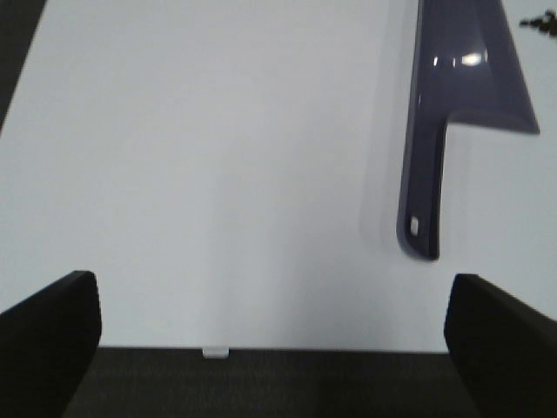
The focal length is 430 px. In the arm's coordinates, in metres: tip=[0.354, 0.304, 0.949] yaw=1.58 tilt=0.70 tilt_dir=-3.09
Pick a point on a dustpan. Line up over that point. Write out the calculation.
Dustpan: pixel (466, 70)
Where the gripper would land: (277, 327)
Gap right in the picture ≈ 0.175 m
Gap up in the picture ≈ 0.232 m
Picture right, in the arm's axes = (cos(yaw), sin(yaw)) = (cos(1.58), sin(1.58)) = (-0.009, 1.000)
Picture up, in the arm's axes = (-sin(yaw), cos(yaw)) = (-1.000, -0.009)
Move = gap right × picture right + gap up × picture up = 0.175 × (-0.009, 1.000) + 0.232 × (-1.000, -0.009) = (-0.234, 0.173) m
Target = tip + move = (0.354, 0.304) + (-0.234, 0.173) = (0.120, 0.477) m
Length of the move = √((-0.234)² + 0.173²) = 0.291 m
Already lined up (within 0.02 m)? 0.291 ≥ 0.02, so no
